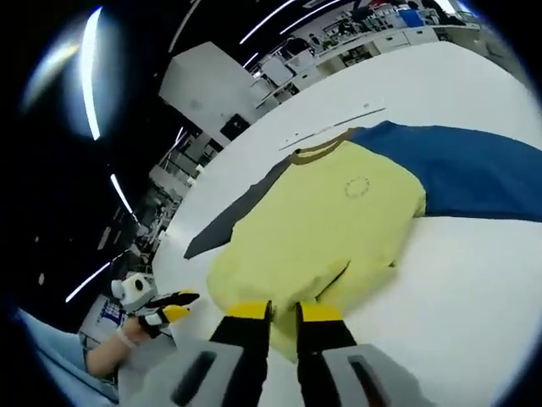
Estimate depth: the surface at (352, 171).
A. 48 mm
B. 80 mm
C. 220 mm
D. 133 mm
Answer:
C.
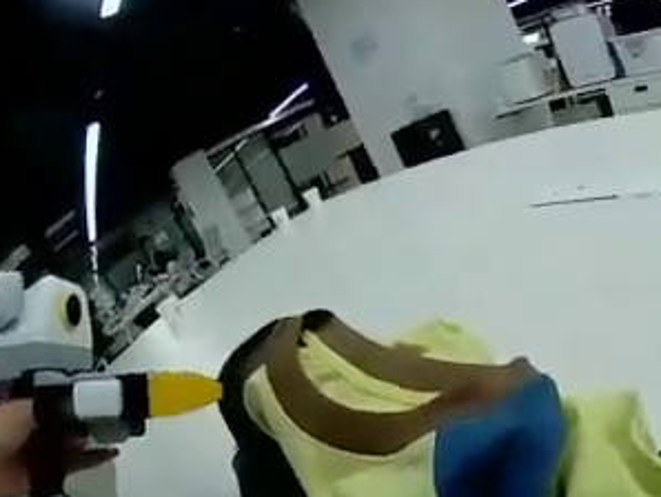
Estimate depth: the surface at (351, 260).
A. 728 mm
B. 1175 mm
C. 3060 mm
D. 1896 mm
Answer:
A.
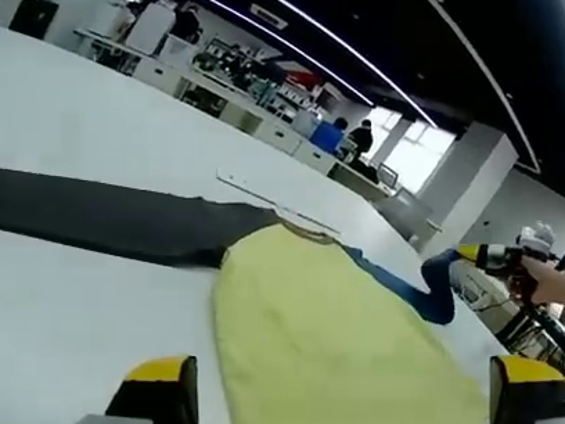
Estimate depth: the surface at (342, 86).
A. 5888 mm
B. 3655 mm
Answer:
A.
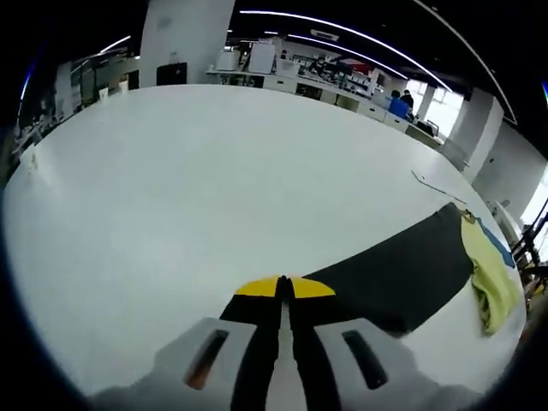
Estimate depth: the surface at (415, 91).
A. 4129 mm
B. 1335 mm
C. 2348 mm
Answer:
A.
